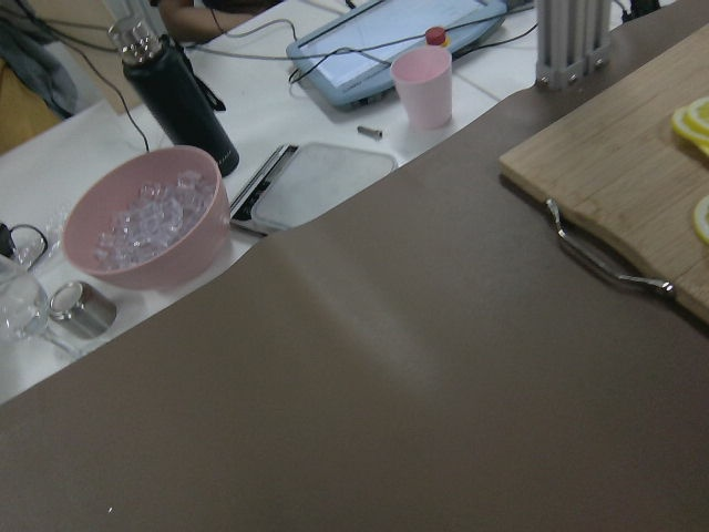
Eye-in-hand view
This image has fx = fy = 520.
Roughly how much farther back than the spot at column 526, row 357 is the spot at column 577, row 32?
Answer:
10.3 centimetres
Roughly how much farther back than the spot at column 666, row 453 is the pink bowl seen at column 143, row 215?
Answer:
27.9 centimetres
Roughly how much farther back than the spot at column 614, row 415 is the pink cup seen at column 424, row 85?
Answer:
24.4 centimetres
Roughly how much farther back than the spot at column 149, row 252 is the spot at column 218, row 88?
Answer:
24.1 centimetres
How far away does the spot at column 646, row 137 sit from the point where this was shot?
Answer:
40.3 centimetres
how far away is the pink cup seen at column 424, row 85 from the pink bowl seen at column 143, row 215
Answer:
34.3 centimetres
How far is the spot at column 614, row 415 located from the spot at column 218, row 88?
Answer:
69.6 centimetres
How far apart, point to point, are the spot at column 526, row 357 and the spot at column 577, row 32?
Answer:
29.5 centimetres
